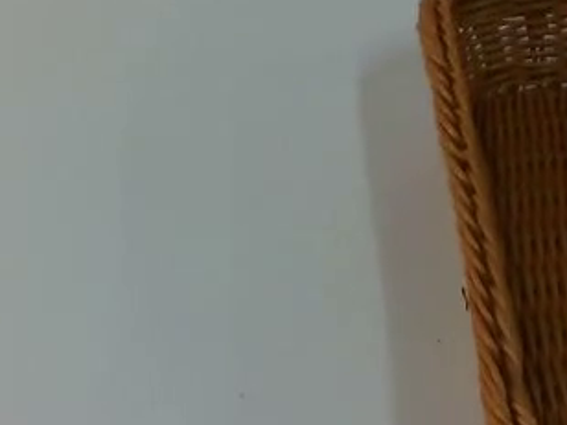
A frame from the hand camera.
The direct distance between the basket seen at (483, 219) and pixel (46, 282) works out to 0.195 meters.
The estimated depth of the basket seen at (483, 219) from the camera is 0.441 meters.
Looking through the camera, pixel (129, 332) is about 0.483 meters away.
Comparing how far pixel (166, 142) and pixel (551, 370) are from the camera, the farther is pixel (166, 142).
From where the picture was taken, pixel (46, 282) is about 0.502 meters away.
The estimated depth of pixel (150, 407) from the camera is 0.457 meters.
